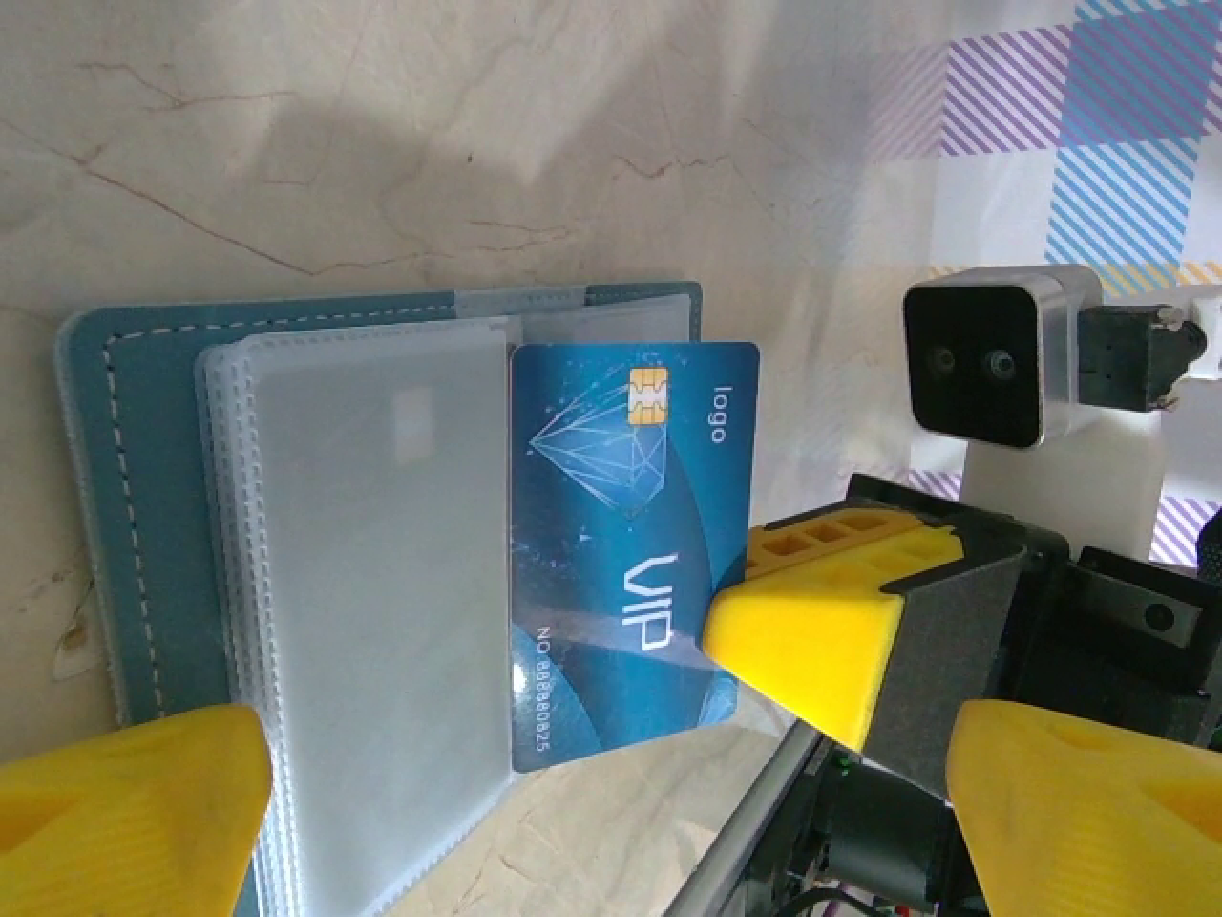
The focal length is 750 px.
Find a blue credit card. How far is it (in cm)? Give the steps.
Position in the image: (619, 545)
Opposite edges: (634, 342), (634, 742)
Size in pixels = 742 - 342 = 400 px
Real size ≈ 8.3 cm
Distance from the camera = focal length * real size / size in pixels = 750 * 8.3 / 400 = 15.6 cm
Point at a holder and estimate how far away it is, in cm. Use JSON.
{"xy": [115, 516], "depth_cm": 8.4}
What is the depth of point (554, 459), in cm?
13.6
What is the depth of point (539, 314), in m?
0.15
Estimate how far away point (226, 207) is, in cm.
9.5
